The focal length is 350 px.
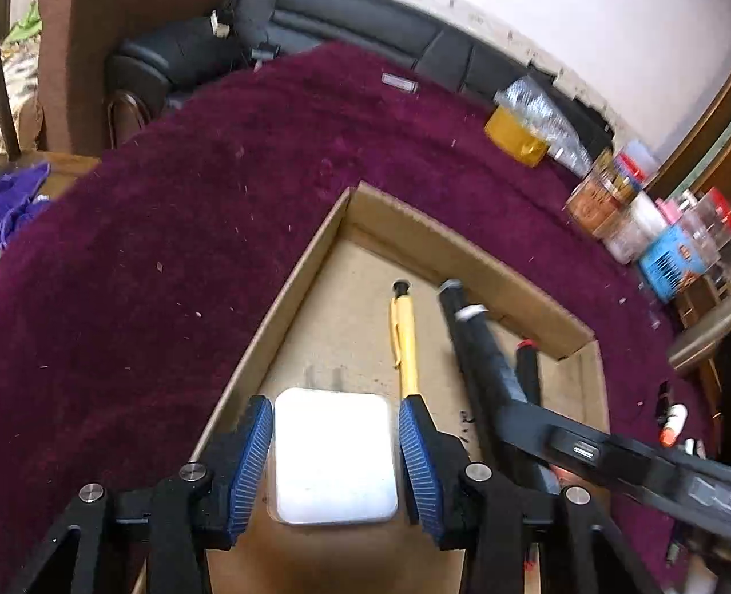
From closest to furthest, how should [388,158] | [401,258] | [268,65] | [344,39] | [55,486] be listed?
[55,486] → [401,258] → [388,158] → [268,65] → [344,39]

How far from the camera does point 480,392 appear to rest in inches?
6.18

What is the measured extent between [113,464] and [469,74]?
1483 mm

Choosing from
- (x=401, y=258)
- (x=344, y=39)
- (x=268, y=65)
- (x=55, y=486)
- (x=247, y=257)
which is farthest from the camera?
(x=344, y=39)

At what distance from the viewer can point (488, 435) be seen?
0.487ft

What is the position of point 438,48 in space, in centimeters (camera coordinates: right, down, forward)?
(30.4, -95.7, 108.8)

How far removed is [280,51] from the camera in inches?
41.47

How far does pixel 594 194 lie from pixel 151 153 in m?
0.521

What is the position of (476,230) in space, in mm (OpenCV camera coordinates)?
(94, -56, 281)

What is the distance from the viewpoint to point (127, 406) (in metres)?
0.107

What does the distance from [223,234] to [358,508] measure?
5.71 inches

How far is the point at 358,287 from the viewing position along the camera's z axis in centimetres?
19.0

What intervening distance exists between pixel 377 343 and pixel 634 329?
0.383 metres

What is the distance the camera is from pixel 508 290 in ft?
0.680

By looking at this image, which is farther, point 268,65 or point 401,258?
point 268,65

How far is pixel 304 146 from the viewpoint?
0.811 ft

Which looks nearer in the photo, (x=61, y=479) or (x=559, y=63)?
(x=61, y=479)

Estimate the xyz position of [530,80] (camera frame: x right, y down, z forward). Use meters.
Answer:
(0.691, -0.881, 1.116)

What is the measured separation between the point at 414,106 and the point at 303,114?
0.649 feet

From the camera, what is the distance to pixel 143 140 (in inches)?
7.32

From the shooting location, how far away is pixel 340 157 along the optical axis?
25.8 centimetres

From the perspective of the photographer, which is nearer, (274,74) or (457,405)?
(457,405)

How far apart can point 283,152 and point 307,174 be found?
0.091 ft
